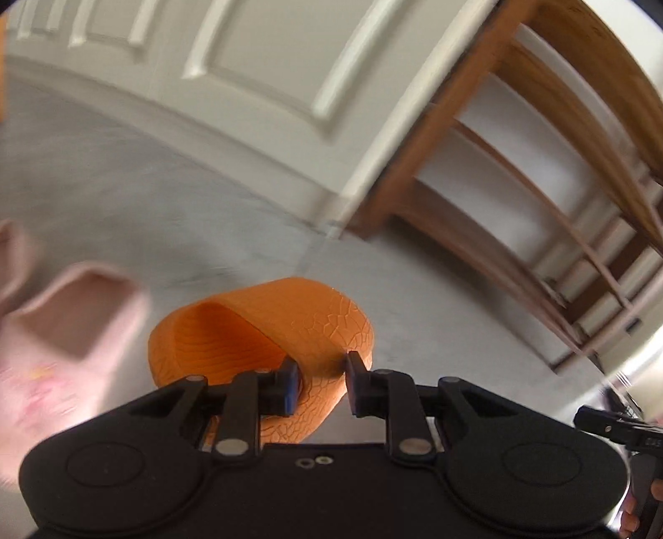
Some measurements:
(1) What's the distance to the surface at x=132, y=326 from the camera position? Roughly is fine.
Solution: 238 millimeters.
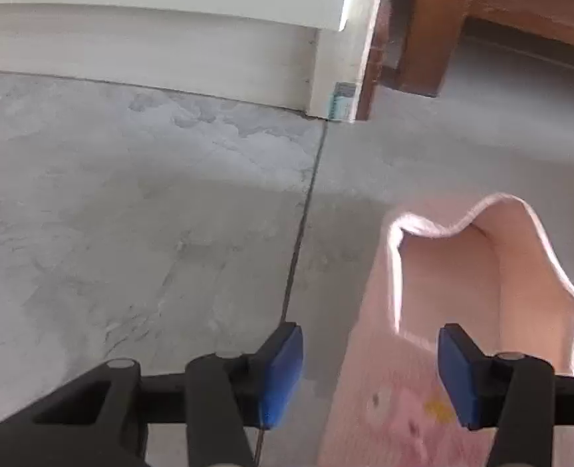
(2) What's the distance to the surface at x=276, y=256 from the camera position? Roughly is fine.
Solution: 270 millimeters.
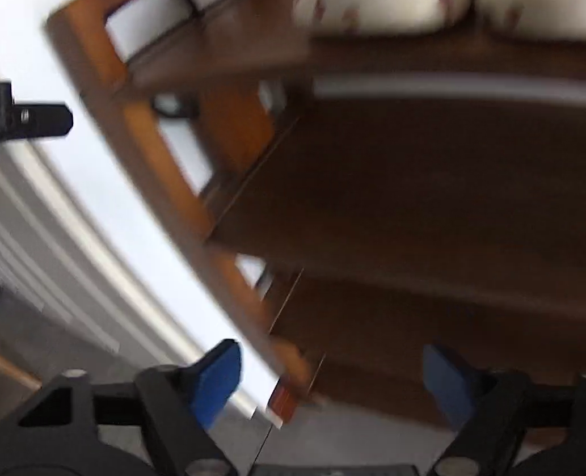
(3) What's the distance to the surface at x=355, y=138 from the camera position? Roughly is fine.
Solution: 495 millimeters.
